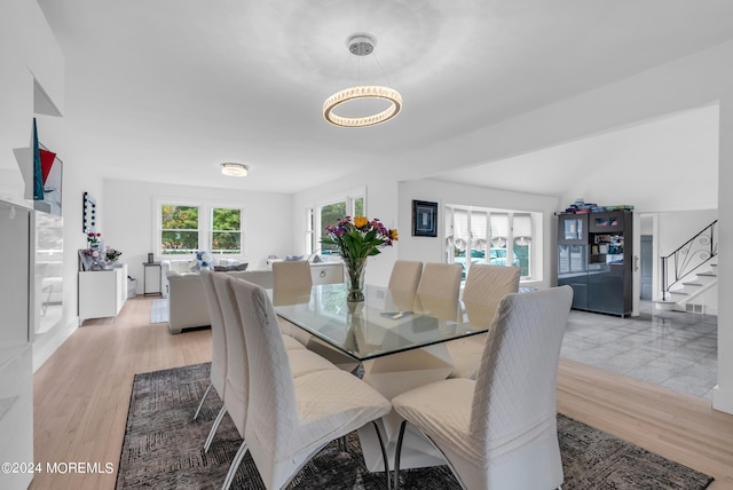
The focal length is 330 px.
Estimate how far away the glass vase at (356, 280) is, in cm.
245.5
